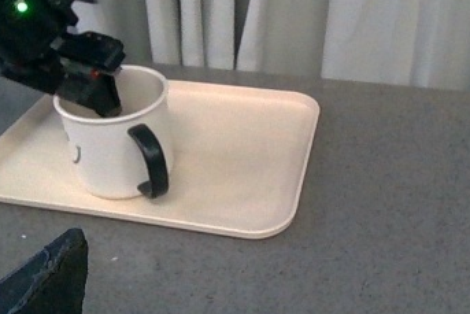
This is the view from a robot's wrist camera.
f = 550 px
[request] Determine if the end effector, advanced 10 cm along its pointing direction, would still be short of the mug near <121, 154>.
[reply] Yep.
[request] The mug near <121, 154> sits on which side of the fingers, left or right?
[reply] Left.
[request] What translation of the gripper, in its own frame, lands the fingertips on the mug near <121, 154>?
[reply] Left by 12.9 cm / down by 17.2 cm / forward by 29.5 cm.
